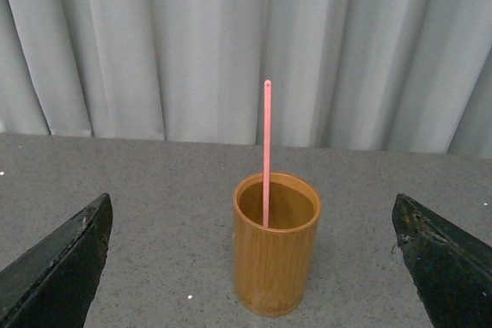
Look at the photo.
Q: How much more forward travel do the fingers need to be level with the chopstick near 268,148? Tell me briefly.
A: 21.5 centimeters from the fingertips.
Q: Is the chopstick near 268,148 right of the gripper or left of it? Tell me briefly.
A: Pretty sure it's right.
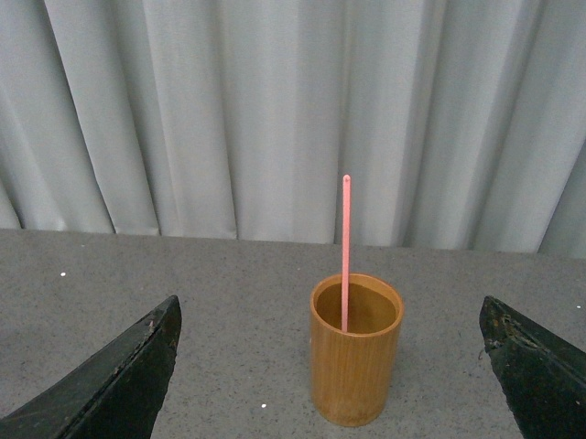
Q: How much more forward travel do the fingers need to be level with the holder near 356,351? Tell me briefly.
A: 13.3 centimeters from the fingertips.
Q: Is the holder near 356,351 right of the gripper or left of it? Tell me briefly.
A: Pretty sure it's right.
